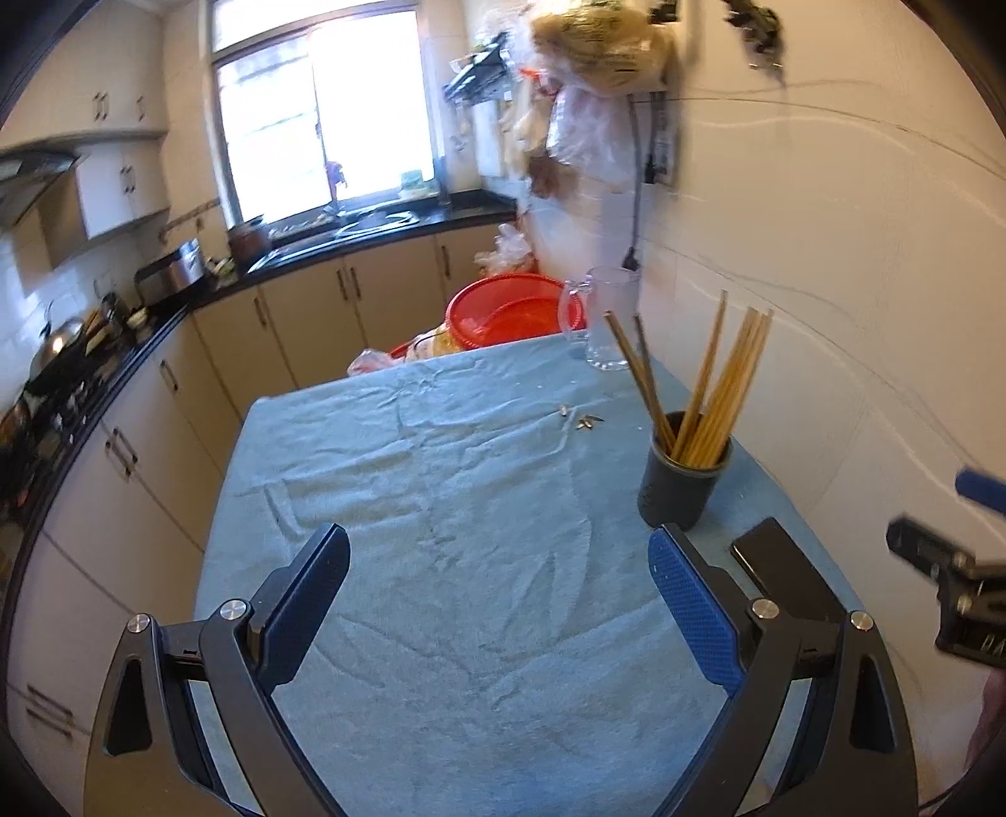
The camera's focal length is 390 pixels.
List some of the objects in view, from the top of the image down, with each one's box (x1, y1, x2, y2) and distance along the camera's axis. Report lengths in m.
- clear plastic bag: [547, 85, 636, 193]; 0.597 m
- metal kitchen sink: [335, 212, 419, 238]; 1.451 m
- brown pot: [228, 216, 272, 272]; 1.392 m
- clear plastic bag: [475, 224, 535, 275]; 1.249 m
- clear glass pitcher: [558, 267, 641, 371]; 0.512 m
- wooden chopstick: [672, 290, 727, 462]; 0.338 m
- wooden chopstick: [682, 307, 759, 468]; 0.325 m
- wooden chopstick: [697, 310, 774, 469]; 0.317 m
- clear plastic bag: [347, 349, 404, 376]; 0.986 m
- dark gray cup: [638, 411, 732, 531]; 0.328 m
- black smartphone: [731, 517, 848, 623]; 0.294 m

